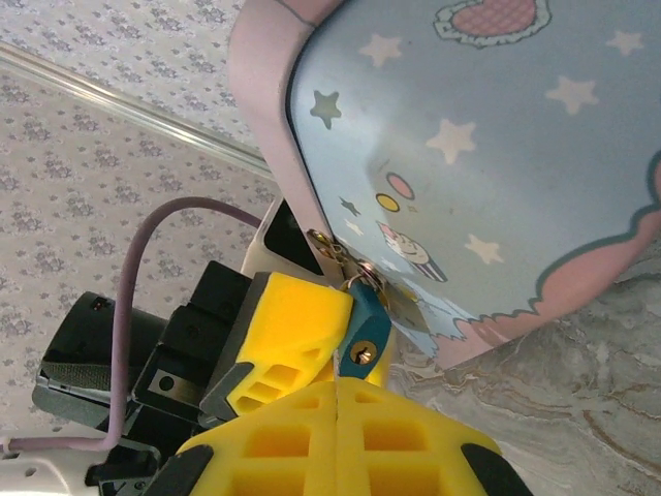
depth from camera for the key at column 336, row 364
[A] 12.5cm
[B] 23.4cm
[A] 12.5cm
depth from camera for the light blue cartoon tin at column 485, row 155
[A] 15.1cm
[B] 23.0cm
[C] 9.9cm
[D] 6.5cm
[D] 6.5cm
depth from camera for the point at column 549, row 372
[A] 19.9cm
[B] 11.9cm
[A] 19.9cm
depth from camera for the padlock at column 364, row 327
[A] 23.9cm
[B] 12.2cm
[B] 12.2cm
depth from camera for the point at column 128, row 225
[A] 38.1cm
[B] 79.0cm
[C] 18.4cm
[B] 79.0cm
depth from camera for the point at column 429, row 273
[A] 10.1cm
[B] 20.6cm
[A] 10.1cm
